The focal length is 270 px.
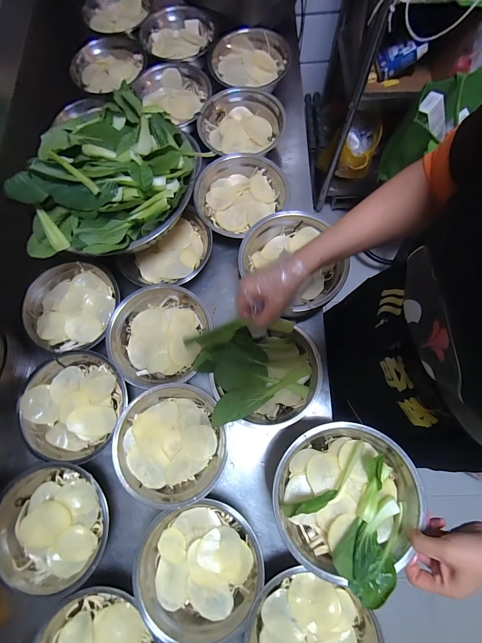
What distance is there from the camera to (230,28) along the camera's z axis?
72.2cm

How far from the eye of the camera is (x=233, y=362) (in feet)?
1.561

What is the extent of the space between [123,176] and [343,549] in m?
0.618

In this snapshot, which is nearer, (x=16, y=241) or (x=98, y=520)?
(x=98, y=520)

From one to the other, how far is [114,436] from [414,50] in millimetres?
1336

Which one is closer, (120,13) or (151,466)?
(151,466)

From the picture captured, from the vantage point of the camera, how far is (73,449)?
0.464m

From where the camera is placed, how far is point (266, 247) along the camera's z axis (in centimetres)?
54.3

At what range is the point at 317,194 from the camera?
1436 mm

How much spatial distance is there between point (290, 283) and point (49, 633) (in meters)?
0.620

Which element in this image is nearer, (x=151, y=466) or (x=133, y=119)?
(x=151, y=466)

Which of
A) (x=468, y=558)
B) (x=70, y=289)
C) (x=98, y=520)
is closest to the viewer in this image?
(x=468, y=558)

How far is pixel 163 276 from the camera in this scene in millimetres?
555

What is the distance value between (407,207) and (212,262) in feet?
1.227

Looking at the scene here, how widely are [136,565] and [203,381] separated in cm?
29.9

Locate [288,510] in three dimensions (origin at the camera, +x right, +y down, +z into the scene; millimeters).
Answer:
(63, 249, 335)

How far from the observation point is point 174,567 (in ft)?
1.304

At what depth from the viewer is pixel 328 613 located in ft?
1.196

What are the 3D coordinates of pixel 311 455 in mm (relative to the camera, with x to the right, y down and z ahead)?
(104, 198, 382)

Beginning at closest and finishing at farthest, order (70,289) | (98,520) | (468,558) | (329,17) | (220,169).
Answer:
(468,558) < (98,520) < (70,289) < (220,169) < (329,17)

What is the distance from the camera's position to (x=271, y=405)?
47.4 cm

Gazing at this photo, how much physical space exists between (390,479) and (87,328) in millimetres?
572

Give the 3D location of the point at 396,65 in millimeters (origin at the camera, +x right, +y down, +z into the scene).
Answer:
(500, -804, 924)
